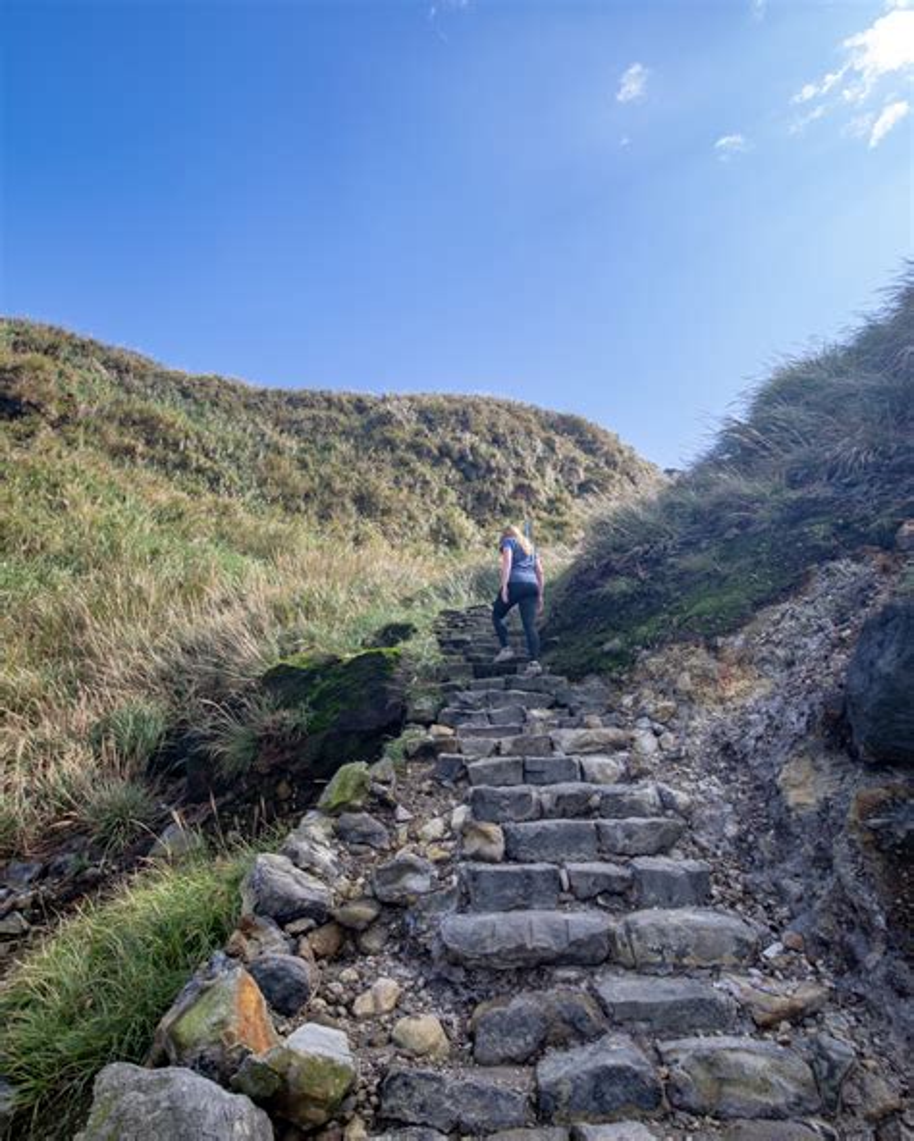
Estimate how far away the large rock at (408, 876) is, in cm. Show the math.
Opposite edges: (370, 879), (437, 879)
Actual span ≈ 34.6 cm
Apparent span = 437 − 370 = 67 px
Focal length ≈ 660 px
Distance from the camera = focal length × actual span ÷ apparent span = 660 × 34.6 ÷ 67 = 340.8 cm
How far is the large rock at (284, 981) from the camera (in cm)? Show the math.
Opposite edges: (249, 972), (312, 972)
Actual span ≈ 26.3 cm
Apparent span = 312 − 249 = 63 px
Distance from the camera = focal length × actual span ÷ apparent span = 660 × 26.3 ÷ 63 = 275.5 cm
